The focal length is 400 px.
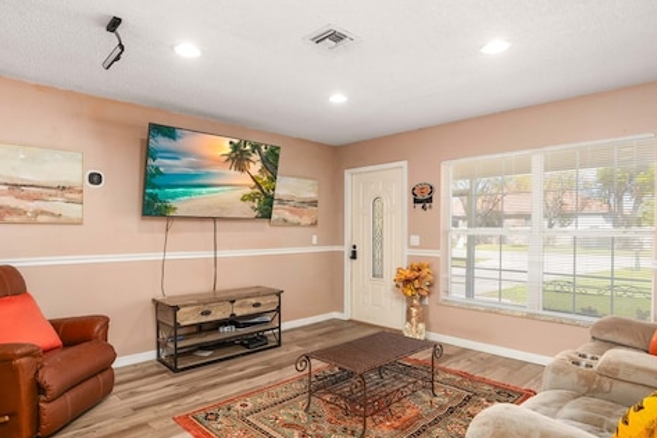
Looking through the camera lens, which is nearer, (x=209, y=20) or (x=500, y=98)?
(x=209, y=20)

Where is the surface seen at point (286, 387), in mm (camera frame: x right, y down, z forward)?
(-340, 1364, 3166)

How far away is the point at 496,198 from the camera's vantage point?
4331 mm

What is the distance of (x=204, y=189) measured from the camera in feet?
13.6

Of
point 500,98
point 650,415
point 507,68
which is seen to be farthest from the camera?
point 500,98

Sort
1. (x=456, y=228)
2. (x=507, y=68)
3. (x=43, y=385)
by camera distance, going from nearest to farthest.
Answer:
1. (x=43, y=385)
2. (x=507, y=68)
3. (x=456, y=228)

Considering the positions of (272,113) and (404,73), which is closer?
(404,73)

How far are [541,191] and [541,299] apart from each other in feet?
3.49

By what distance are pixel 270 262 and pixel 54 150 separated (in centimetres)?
250

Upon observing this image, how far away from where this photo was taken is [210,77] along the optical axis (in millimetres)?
3228

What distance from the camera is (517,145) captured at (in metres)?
4.12

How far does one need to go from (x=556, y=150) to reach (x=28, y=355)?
4472mm

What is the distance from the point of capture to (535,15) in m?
2.35

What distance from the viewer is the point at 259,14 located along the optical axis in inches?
90.3

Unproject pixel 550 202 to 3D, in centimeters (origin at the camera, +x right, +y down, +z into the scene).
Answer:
(214, -15, 396)

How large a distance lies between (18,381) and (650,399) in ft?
9.75

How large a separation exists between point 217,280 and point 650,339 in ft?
12.5

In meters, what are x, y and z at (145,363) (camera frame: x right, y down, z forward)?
(-1.77, 1.40, 3.75)

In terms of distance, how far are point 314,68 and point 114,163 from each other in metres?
2.10

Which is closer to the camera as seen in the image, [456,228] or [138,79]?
[138,79]

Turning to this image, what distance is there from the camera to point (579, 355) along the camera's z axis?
98.3 inches

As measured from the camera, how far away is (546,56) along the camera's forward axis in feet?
9.45

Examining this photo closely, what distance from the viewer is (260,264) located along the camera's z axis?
486cm
